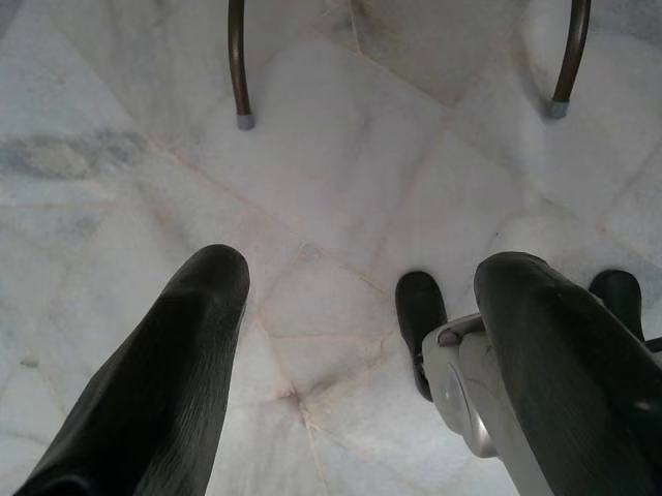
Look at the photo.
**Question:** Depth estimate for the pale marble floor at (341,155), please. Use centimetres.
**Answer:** about 64.7 centimetres

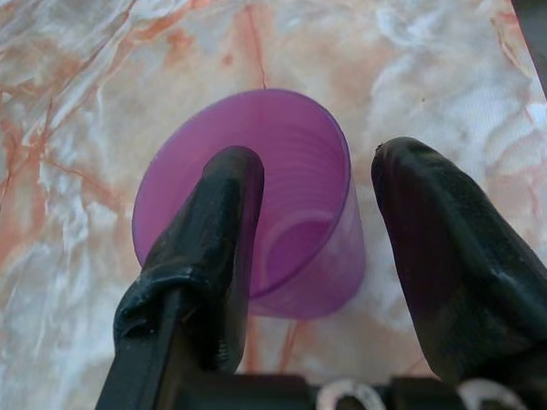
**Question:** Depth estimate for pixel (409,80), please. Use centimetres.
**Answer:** about 21.2 centimetres

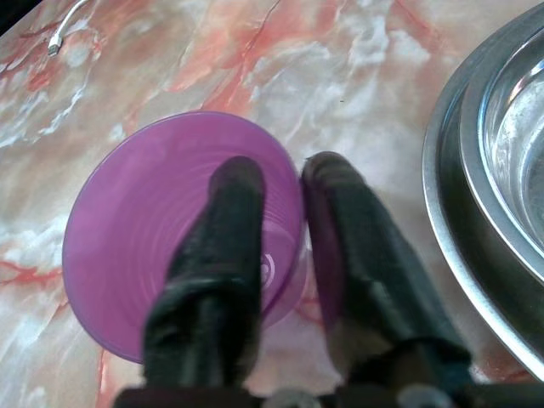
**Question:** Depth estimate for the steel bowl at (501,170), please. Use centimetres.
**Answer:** about 12.8 centimetres

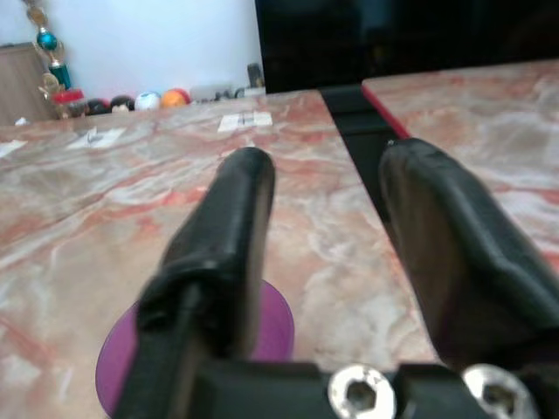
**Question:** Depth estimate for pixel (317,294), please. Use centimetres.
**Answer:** about 26.5 centimetres

